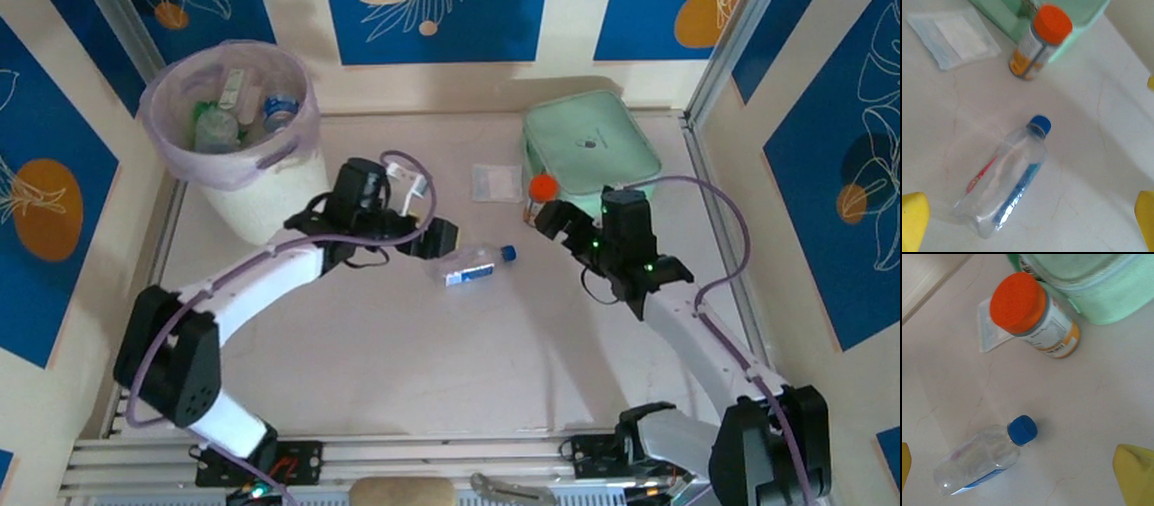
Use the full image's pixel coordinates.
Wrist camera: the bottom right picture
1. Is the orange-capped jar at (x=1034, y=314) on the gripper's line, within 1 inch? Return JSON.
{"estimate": false}
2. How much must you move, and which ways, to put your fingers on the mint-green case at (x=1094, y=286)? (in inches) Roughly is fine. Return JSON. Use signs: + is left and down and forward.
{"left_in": -3, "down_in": -3, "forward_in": 4}
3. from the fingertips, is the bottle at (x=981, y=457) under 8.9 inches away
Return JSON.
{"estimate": true}
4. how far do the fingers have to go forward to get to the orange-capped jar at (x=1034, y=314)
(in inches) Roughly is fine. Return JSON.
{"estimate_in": 4}
